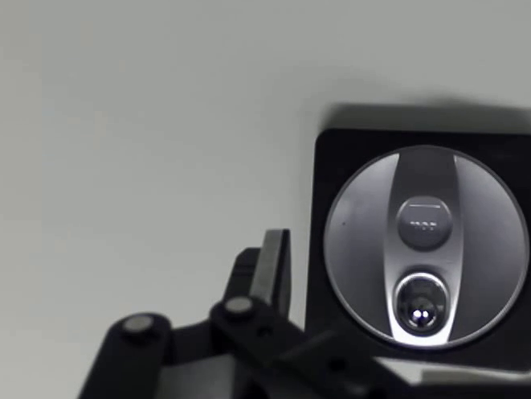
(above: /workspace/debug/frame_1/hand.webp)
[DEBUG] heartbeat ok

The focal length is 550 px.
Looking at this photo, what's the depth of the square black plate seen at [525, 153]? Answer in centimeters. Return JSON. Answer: {"result_cm": 20.3}
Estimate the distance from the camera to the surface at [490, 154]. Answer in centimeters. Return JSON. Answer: {"result_cm": 20.7}
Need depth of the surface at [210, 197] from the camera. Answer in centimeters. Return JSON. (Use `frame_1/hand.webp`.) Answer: {"result_cm": 24.5}
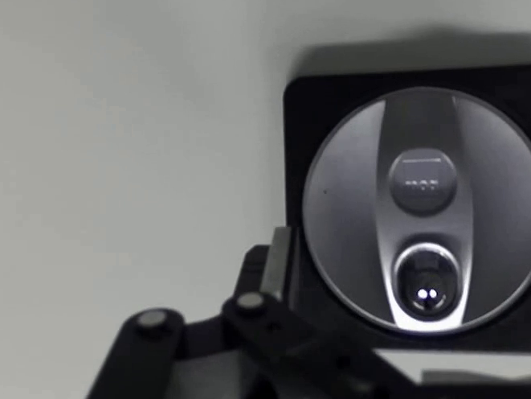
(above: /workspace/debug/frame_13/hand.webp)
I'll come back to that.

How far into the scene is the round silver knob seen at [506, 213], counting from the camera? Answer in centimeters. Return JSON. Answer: {"result_cm": 16.3}
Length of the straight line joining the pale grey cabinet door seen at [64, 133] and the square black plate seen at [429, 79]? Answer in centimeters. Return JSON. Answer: {"result_cm": 13.5}
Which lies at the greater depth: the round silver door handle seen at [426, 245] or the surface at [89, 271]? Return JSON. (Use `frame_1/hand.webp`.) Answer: {"result": "surface at [89, 271]"}
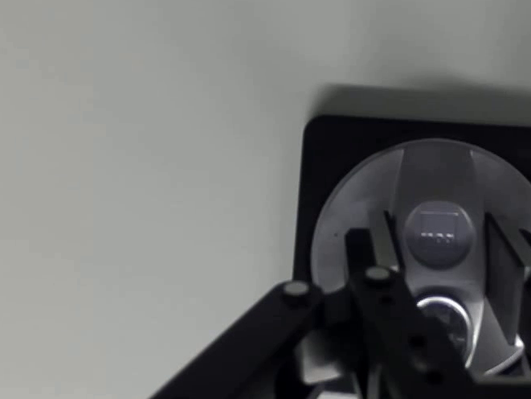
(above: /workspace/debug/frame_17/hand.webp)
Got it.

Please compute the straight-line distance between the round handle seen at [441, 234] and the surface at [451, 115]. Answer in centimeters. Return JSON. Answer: {"result_cm": 4.4}
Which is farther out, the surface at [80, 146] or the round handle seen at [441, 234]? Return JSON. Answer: {"result": "surface at [80, 146]"}
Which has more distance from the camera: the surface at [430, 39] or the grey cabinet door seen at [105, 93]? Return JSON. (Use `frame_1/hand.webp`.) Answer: {"result": "grey cabinet door seen at [105, 93]"}
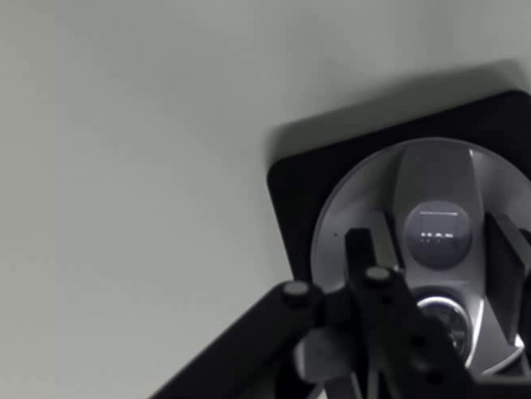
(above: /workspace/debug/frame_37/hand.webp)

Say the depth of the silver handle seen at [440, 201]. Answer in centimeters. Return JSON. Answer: {"result_cm": 15.9}
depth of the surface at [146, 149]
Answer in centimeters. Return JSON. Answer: {"result_cm": 20.0}
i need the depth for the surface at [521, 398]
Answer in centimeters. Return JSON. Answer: {"result_cm": 8.5}
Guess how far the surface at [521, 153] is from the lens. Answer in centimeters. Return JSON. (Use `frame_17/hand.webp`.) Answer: {"result_cm": 16.8}
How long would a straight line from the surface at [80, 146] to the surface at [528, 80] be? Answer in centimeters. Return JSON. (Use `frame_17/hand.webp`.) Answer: {"result_cm": 15.8}
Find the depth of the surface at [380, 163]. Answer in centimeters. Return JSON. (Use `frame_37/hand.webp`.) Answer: {"result_cm": 17.5}
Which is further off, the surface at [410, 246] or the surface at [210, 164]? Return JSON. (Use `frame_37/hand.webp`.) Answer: {"result": "surface at [210, 164]"}
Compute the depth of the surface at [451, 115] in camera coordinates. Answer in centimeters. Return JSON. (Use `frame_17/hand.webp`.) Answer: {"result_cm": 17.8}
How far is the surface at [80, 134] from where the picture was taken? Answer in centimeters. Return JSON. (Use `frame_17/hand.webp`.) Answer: {"result_cm": 20.5}
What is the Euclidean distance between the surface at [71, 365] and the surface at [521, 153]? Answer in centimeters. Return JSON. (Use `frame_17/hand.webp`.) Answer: {"result_cm": 17.7}
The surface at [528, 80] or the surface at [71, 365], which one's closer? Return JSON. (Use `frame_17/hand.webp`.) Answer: {"result": "surface at [528, 80]"}
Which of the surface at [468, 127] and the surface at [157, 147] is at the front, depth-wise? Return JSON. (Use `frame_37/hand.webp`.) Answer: {"result": "surface at [468, 127]"}
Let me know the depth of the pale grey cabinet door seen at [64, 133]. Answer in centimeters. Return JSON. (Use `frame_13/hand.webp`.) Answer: {"result_cm": 21.5}
